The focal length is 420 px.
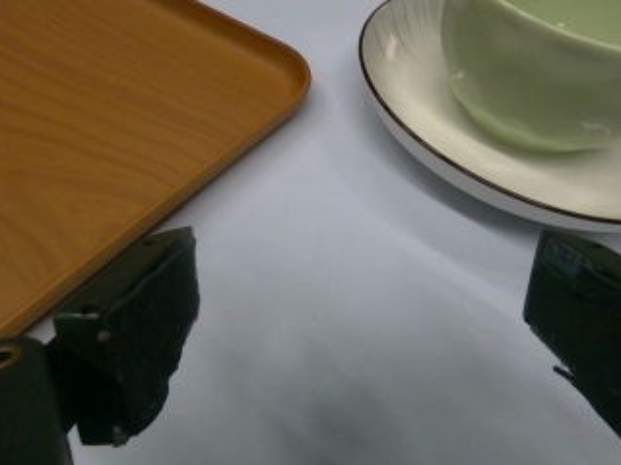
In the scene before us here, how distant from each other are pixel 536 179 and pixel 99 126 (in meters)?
0.20

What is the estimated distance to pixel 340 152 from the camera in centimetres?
20.0

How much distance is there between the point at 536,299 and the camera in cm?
8.9

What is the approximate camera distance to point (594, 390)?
7.5 cm

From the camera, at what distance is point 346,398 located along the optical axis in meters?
0.14

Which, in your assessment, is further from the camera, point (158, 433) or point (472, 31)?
point (472, 31)

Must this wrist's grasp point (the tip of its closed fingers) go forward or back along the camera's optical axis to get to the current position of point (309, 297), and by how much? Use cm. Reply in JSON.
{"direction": "forward", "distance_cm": 4.2}

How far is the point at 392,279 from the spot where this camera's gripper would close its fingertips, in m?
0.06

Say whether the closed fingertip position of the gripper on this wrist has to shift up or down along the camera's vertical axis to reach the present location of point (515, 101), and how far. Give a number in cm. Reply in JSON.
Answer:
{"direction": "up", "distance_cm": 5.9}

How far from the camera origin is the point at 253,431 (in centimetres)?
12.7

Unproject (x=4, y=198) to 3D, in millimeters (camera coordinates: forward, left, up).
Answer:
(166, 119, 13)

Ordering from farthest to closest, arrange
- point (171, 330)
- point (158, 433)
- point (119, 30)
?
point (119, 30) → point (158, 433) → point (171, 330)

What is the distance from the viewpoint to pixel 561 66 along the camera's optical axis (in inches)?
5.68

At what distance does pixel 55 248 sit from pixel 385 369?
0.13m

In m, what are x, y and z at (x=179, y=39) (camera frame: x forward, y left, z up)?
(0.239, 0.074, 0.109)

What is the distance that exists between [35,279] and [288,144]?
4.55 inches

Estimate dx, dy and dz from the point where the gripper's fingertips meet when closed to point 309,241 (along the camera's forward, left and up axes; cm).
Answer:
(5.7, 1.2, 0.3)

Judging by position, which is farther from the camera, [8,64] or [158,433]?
[8,64]

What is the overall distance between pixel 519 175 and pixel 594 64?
6.2 cm

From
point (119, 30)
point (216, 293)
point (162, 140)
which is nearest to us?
point (216, 293)

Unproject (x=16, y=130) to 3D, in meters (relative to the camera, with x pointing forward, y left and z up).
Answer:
(0.187, 0.129, 0.045)

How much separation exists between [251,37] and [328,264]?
0.14 metres

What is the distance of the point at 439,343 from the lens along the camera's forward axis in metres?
0.15

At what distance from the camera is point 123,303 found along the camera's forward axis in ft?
0.22

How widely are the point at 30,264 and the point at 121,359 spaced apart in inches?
4.34

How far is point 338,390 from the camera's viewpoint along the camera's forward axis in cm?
13.6

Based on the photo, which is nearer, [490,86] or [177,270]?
[177,270]
